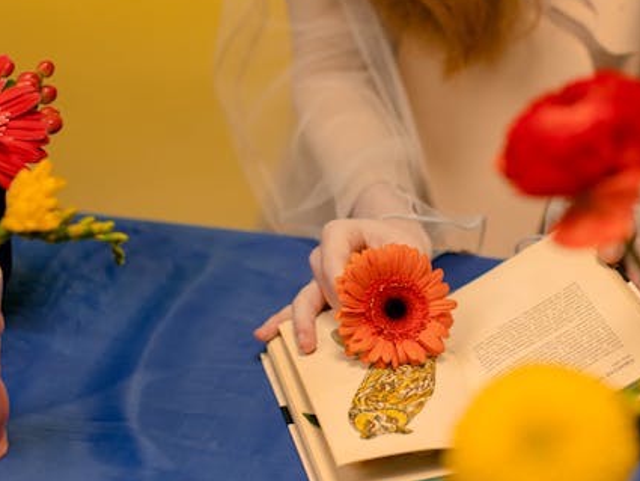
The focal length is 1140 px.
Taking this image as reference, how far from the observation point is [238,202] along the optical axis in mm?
2355

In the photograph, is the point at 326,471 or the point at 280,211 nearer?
the point at 326,471

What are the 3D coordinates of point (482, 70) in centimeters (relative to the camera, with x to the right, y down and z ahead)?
(19, -20, 134)

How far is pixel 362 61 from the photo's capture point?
1344 mm

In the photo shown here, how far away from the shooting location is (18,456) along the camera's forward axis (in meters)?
0.83

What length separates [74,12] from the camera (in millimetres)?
2358

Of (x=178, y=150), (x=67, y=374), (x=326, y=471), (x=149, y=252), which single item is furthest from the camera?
(x=178, y=150)

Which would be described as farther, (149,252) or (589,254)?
(149,252)

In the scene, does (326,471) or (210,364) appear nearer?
(326,471)

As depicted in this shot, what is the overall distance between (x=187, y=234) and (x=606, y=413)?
33.1 inches

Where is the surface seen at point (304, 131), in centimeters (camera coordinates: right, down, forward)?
(-2, -12, 131)

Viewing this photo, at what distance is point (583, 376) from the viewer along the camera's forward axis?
1.29 feet

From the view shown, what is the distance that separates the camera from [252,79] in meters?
1.43

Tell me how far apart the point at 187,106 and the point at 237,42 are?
1.00 meters

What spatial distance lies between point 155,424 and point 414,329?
0.20 metres

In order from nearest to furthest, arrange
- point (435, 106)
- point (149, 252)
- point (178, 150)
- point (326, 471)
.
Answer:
point (326, 471)
point (149, 252)
point (435, 106)
point (178, 150)

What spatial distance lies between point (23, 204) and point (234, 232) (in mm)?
529

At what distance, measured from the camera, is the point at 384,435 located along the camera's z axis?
78 cm

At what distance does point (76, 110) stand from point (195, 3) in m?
0.33

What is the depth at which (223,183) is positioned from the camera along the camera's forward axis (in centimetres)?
237

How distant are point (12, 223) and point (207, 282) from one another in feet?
1.43

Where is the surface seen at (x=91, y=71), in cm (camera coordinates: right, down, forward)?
(-46, -34, 236)

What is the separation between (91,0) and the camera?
7.72 ft
